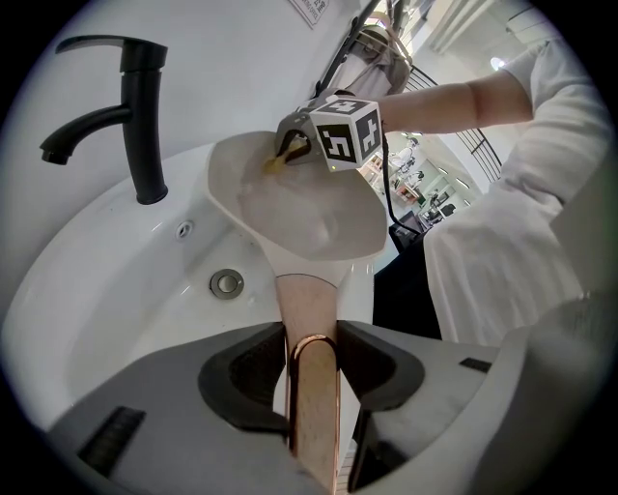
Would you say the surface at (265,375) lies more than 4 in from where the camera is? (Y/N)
N
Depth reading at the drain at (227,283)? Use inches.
9.6 in
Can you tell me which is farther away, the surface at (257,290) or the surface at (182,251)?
The surface at (257,290)
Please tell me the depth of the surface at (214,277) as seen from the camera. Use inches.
9.4 in
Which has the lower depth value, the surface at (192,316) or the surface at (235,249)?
The surface at (192,316)
